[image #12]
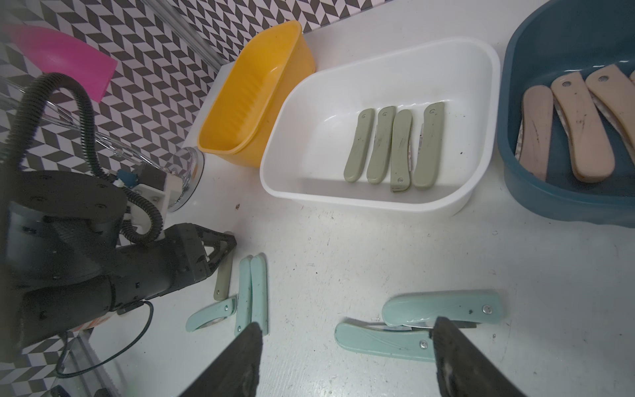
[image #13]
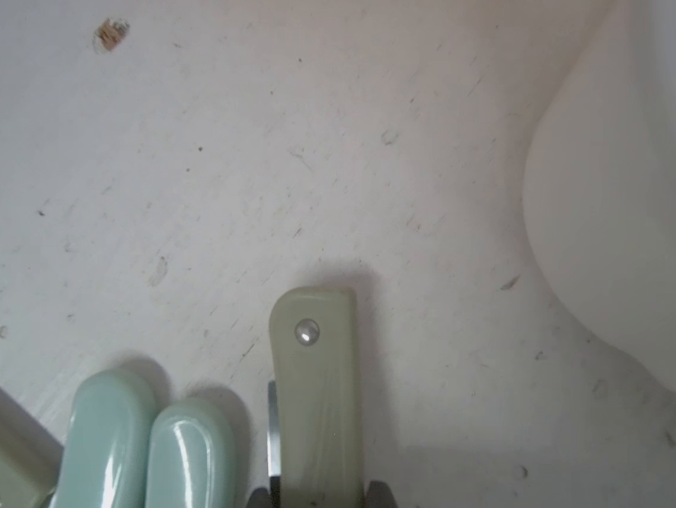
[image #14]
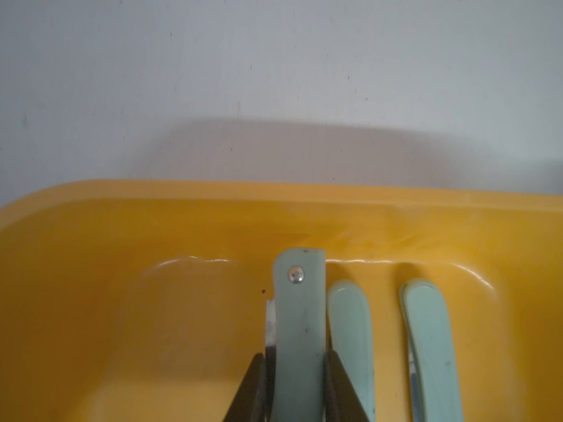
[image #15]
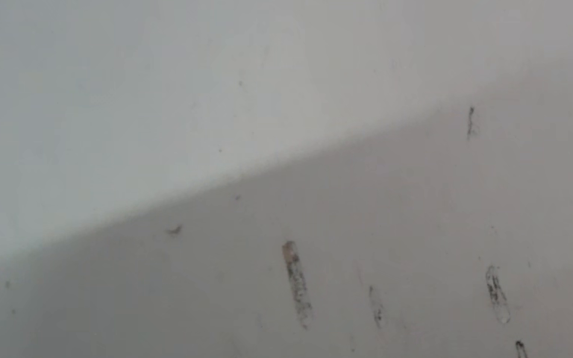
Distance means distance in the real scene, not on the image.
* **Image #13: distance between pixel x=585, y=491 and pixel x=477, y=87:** 109mm.
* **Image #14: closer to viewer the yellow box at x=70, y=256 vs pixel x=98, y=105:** The yellow box at x=70, y=256.
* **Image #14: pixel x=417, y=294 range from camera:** 127mm.
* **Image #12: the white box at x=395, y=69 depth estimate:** 251mm.
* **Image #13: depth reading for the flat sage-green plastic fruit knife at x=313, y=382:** 91mm.
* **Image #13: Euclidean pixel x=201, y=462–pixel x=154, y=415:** 18mm.
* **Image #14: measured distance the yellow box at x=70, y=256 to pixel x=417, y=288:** 159mm.
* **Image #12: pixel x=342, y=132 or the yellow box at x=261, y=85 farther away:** The yellow box at x=261, y=85.
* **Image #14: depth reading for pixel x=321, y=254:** 88mm.
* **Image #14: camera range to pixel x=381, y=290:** 130mm.
